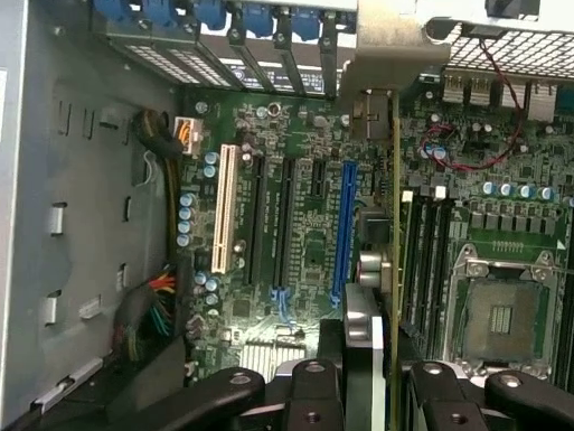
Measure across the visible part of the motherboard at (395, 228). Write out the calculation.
Physical size ≈ 27.3 cm
Opposite edges: (179, 230), (571, 228)
Apparent size = √((571 − 179)² + (230 − 228)²) = 392 px
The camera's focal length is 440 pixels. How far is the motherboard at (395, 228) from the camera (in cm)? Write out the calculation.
Distance from the camera = focal length × physical size ÷ apparent size = 440 × 27.3 ÷ 392 = 30.6 cm
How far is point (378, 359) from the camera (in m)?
0.123
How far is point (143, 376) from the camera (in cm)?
23.1
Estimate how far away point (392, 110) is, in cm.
13.3
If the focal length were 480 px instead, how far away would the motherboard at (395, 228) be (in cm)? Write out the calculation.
Distance from the camera = focal length × physical size ÷ apparent size = 480 × 27.3 ÷ 392 = 33.4 cm
